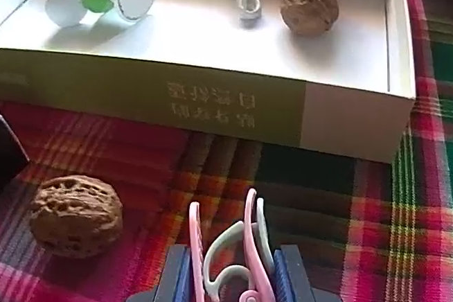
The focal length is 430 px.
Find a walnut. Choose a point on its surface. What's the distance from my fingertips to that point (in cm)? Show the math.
Where the fingertips would meet: at (231, 267), depth ≈ 12.9 cm
Walnut: at (75, 219), depth ≈ 12.3 cm
Ahead = object depth - fingertip depth = 12.3 - 12.9 = -0.6 cm
Right of the fingertips ≈ -4.8 cm
Down from the fingertips ≈ -1.5 cm
Straight-line distance = √(ahead² + right² + down²) = √((-0.6)² + (-4.8)² + (-1.5)²) = 5.1 cm
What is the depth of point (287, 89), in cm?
14.0
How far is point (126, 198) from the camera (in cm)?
15.4
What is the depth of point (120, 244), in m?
0.142
